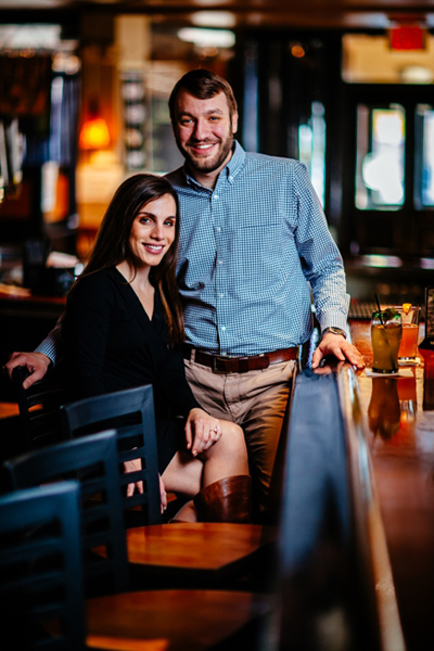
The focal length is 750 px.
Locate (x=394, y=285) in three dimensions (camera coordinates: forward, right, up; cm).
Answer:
(605, 142, 32)

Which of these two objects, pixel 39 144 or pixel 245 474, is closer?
pixel 245 474

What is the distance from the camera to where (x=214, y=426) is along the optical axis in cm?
223

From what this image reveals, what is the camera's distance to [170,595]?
1.44 meters

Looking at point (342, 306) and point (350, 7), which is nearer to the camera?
point (342, 306)

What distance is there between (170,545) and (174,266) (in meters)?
1.06

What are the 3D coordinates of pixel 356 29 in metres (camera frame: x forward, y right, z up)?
(9.09, 1.68, 3.57)

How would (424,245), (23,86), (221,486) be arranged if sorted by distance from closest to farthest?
1. (221,486)
2. (23,86)
3. (424,245)

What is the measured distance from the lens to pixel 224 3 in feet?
26.1

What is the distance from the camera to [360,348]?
8.21 ft

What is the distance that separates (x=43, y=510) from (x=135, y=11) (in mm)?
8340

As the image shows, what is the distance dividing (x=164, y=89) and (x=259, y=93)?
64.0 inches

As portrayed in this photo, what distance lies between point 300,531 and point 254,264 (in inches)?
58.7

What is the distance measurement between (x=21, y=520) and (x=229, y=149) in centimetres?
170

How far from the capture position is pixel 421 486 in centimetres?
143

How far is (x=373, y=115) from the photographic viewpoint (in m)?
9.36

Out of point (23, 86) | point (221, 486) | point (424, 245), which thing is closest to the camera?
point (221, 486)

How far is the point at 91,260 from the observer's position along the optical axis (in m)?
2.34

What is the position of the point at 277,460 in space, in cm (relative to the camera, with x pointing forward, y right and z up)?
(232, 19, -42)

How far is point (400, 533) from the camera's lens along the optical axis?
146cm

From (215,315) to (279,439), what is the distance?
0.46 metres

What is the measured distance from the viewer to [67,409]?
1.65m

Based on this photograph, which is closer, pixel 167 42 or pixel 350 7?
pixel 350 7
